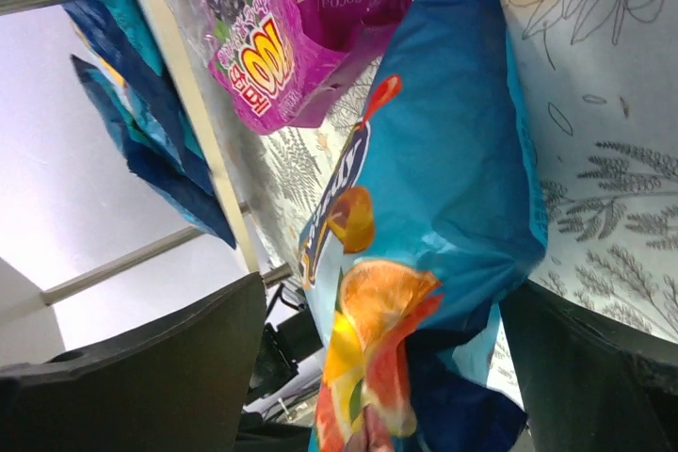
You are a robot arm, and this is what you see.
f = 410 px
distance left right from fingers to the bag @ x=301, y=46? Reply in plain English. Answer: About 0.031 meters to the left, I think.
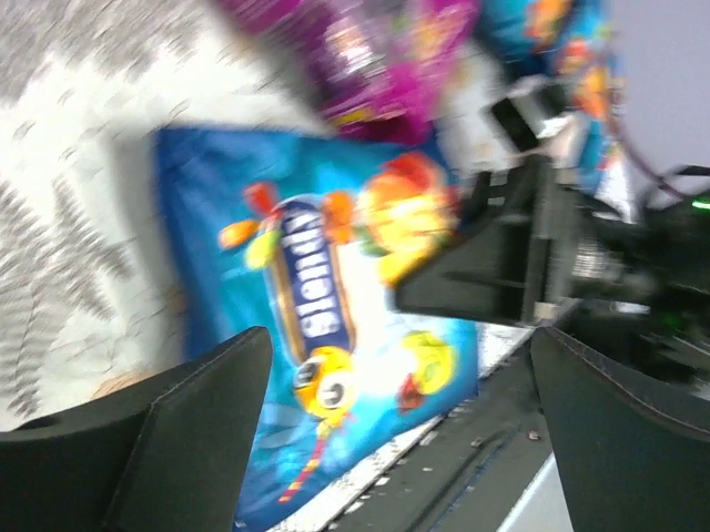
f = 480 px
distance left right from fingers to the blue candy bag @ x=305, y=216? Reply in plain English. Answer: About 0.049 meters to the left, I think.
